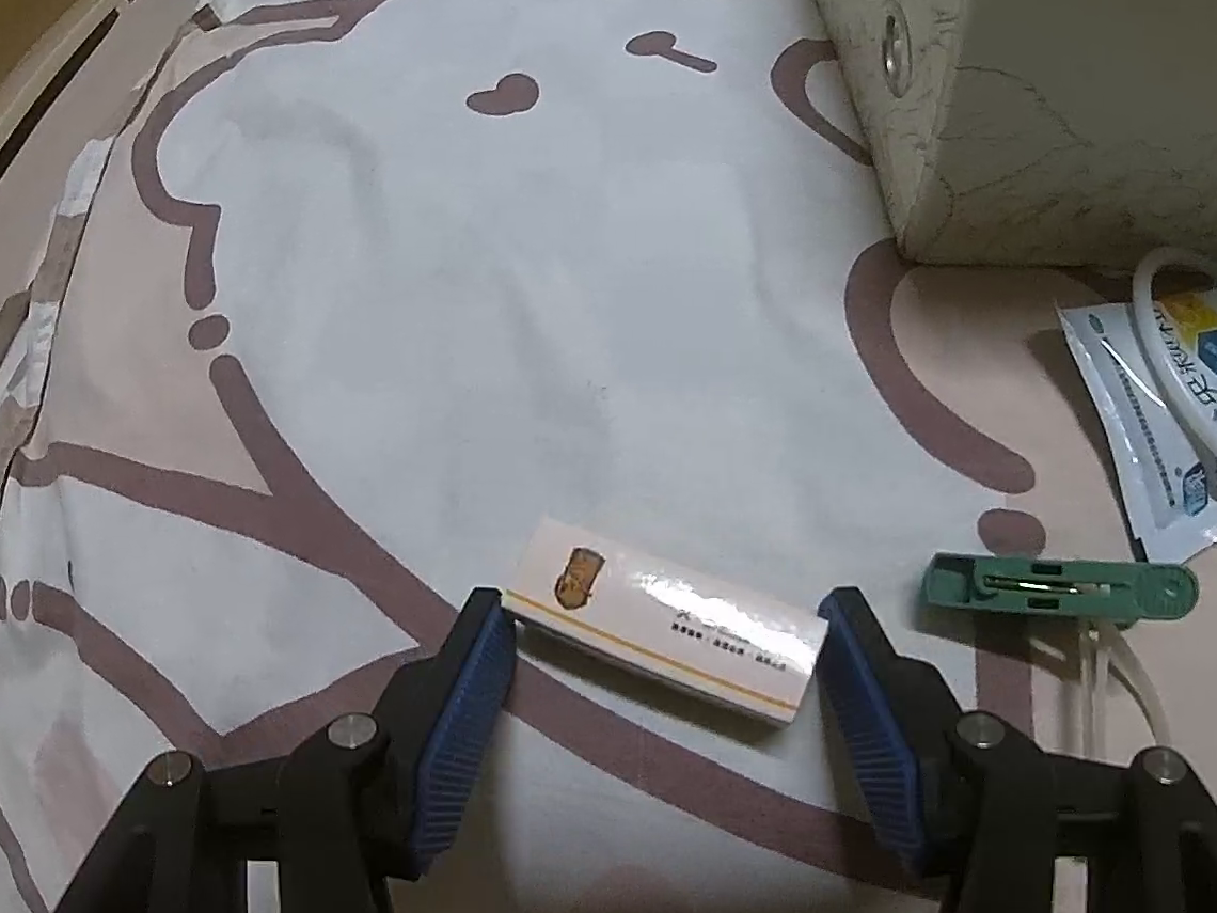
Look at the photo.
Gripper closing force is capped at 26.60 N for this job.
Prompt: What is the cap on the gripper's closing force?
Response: 26.60 N

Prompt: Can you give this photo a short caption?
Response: Gripper closing around a small box

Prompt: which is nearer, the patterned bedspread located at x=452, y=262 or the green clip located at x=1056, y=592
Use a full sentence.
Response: When the patterned bedspread located at x=452, y=262 and the green clip located at x=1056, y=592 are compared by distance to the camera, the closer is the green clip.

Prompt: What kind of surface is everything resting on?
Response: A printed fabric sheet, like bedding

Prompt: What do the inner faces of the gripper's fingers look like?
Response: They are blue and covered in fine ridges.

